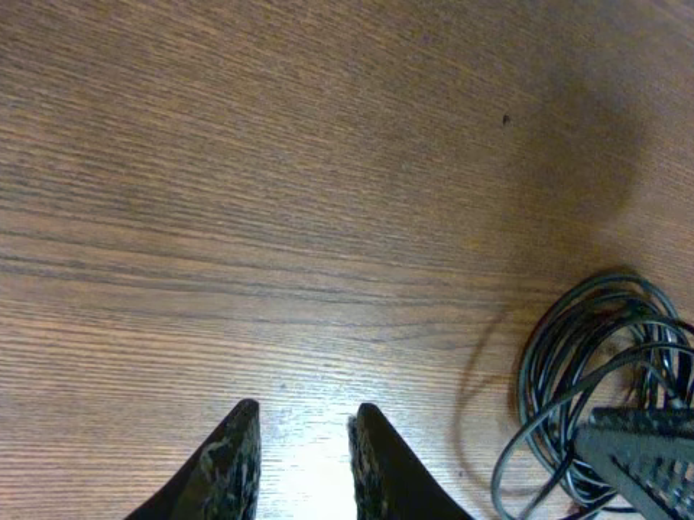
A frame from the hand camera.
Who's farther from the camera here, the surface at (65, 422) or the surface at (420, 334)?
surface at (420, 334)
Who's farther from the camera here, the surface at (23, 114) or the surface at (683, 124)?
surface at (683, 124)
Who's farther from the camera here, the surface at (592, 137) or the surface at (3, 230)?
surface at (592, 137)
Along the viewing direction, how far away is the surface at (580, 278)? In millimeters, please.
246
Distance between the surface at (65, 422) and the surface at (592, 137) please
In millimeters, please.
250
